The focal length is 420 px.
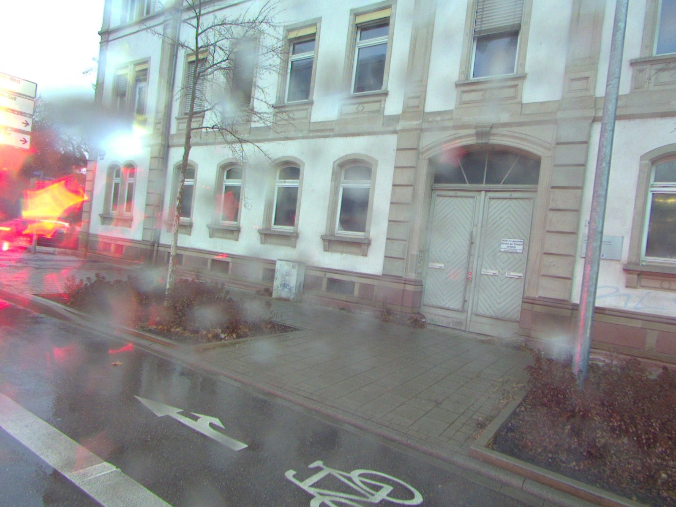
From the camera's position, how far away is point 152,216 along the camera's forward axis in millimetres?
15656

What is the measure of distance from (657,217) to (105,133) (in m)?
19.3

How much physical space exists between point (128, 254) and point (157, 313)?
411 inches

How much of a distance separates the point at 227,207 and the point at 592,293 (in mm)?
11001

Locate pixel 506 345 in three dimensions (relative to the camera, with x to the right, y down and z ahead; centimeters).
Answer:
(330, 174, 793)

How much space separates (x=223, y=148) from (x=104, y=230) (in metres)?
7.30

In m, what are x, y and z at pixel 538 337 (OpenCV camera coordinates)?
(3.97, 1.61, 7.97)

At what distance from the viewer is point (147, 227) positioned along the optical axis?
1578 cm

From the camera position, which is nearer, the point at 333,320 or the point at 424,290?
the point at 333,320

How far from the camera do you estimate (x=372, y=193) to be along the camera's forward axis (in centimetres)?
1060

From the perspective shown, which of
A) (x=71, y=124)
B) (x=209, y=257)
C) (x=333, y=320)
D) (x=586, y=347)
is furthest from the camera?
(x=71, y=124)

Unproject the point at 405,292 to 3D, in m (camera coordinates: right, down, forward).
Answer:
(1.61, 0.89, 9.83)

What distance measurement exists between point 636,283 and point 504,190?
3166 mm

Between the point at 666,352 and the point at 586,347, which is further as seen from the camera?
the point at 586,347

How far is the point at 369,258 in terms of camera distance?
1050 cm

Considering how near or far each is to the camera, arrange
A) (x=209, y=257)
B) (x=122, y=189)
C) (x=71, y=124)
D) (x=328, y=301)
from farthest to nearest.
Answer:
(x=122, y=189), (x=71, y=124), (x=209, y=257), (x=328, y=301)

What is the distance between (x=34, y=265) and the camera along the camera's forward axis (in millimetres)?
14965

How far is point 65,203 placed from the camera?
15.6 metres

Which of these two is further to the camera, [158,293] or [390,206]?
[390,206]

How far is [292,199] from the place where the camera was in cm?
1194

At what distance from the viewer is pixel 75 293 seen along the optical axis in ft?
26.8

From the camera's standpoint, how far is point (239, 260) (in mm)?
13165

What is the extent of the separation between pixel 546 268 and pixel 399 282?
3305mm
